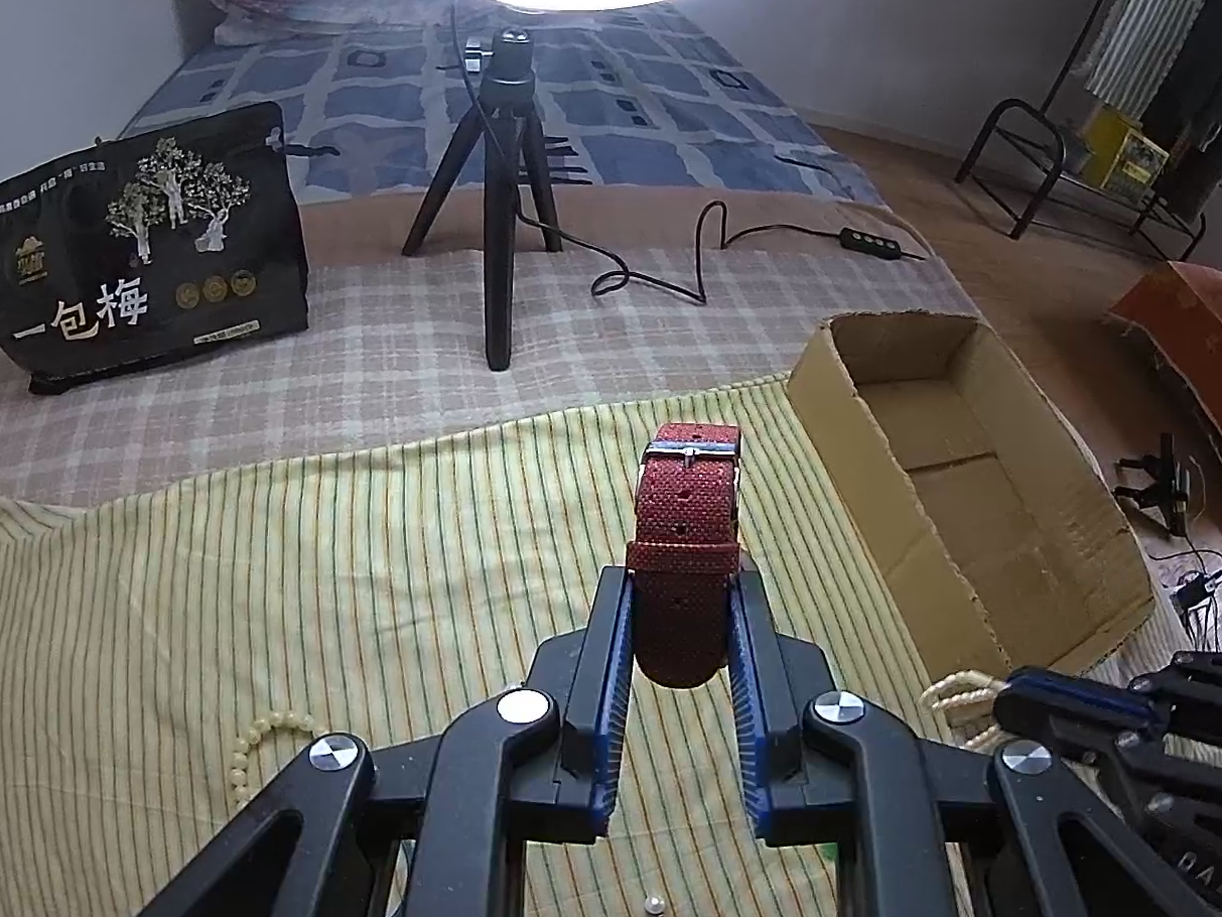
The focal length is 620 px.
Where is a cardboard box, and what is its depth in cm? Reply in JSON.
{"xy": [989, 524], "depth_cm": 38.6}
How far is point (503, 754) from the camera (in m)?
0.07
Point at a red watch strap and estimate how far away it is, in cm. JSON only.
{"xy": [682, 556], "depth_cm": 11.3}
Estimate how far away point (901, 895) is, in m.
0.05
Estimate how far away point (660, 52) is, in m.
0.95
